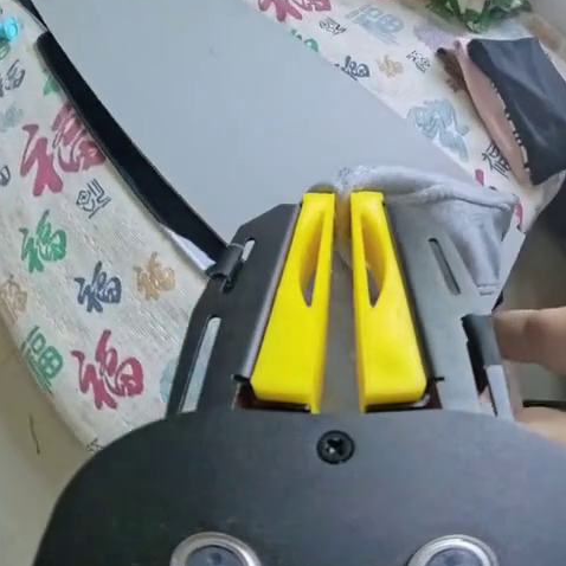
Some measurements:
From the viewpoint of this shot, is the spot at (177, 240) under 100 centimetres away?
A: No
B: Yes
B
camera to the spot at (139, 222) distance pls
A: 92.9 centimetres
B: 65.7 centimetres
B
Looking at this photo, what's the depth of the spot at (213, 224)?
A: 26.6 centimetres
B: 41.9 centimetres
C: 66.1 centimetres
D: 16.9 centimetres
C
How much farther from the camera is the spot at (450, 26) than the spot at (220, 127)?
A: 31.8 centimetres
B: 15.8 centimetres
B
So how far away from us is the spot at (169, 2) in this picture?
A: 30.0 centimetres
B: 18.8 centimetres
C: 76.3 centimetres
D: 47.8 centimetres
C
